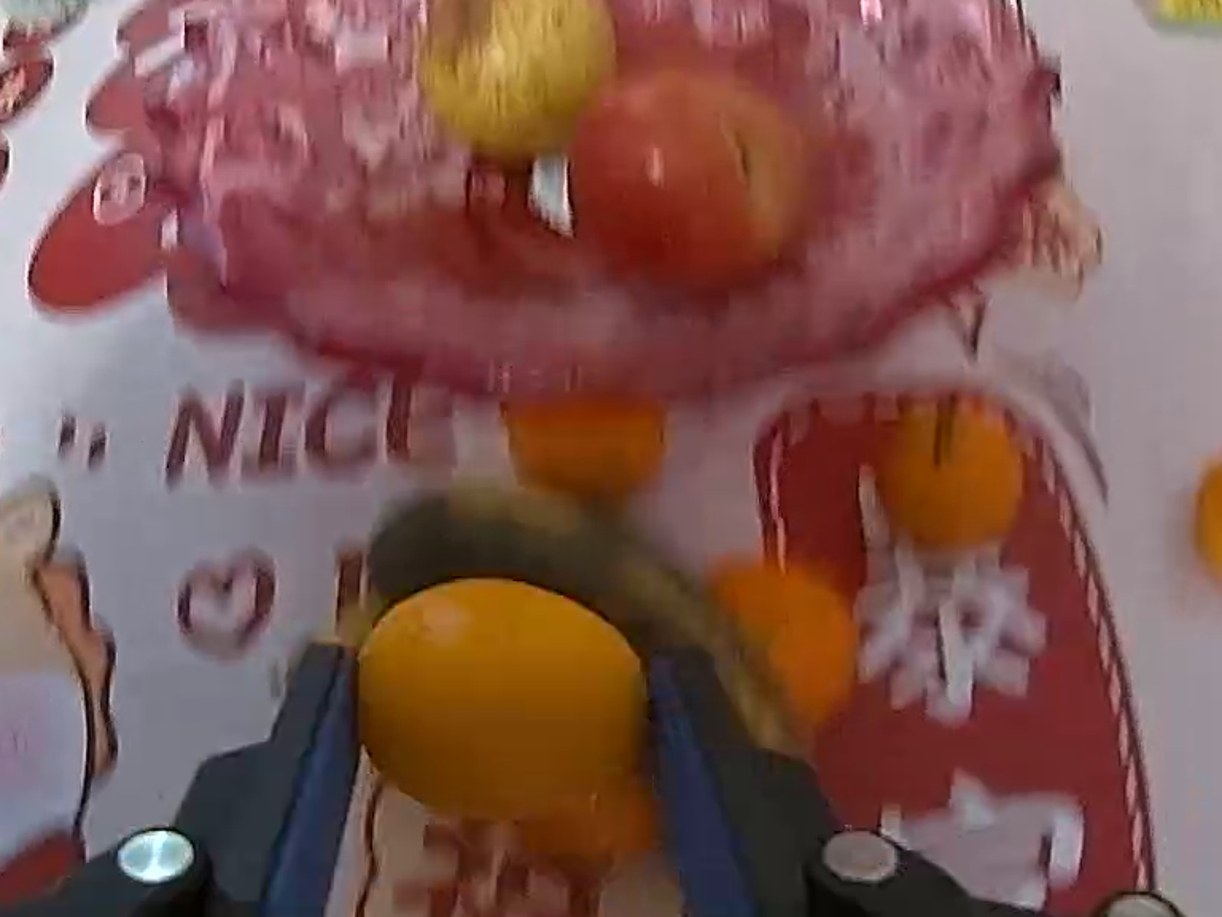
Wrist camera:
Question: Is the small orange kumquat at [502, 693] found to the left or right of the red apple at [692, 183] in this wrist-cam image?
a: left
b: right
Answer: a: left

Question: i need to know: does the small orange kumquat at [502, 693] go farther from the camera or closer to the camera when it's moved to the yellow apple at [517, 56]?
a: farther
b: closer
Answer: a: farther

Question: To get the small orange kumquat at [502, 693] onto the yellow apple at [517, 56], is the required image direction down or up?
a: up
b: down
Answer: a: up

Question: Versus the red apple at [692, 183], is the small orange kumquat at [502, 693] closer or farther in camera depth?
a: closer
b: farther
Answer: a: closer

